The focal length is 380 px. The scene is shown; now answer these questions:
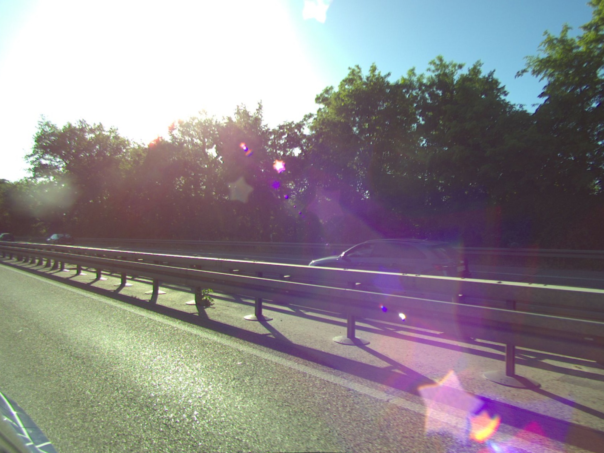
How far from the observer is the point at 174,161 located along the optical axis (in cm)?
3905

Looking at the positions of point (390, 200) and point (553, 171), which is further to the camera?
point (390, 200)

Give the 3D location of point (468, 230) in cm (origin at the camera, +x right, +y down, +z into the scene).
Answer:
(890, 20, 1989)

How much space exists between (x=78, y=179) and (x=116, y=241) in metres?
14.5

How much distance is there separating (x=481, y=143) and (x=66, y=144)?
197ft

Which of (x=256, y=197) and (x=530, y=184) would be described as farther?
(x=256, y=197)

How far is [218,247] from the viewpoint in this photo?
31577mm

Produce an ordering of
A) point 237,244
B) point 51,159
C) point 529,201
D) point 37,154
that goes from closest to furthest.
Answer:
1. point 529,201
2. point 237,244
3. point 37,154
4. point 51,159

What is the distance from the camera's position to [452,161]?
19.1 m

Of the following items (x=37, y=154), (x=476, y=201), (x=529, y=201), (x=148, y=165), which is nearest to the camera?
(x=529, y=201)

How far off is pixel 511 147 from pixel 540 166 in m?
1.90

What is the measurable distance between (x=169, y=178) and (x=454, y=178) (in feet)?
96.0

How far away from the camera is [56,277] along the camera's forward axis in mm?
13134

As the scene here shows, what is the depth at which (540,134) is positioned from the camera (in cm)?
1619

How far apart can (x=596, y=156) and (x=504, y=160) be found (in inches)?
137

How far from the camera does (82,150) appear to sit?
187ft

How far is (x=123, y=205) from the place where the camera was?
44.2 m

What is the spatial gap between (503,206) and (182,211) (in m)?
30.9

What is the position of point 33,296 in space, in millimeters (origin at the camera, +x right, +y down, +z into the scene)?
(-6443, 1627, 9213)

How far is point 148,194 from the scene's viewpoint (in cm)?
4189

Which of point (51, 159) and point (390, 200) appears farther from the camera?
point (51, 159)

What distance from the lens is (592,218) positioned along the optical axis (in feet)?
53.9

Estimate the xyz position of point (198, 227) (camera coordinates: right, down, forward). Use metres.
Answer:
(-10.55, 0.10, 38.86)
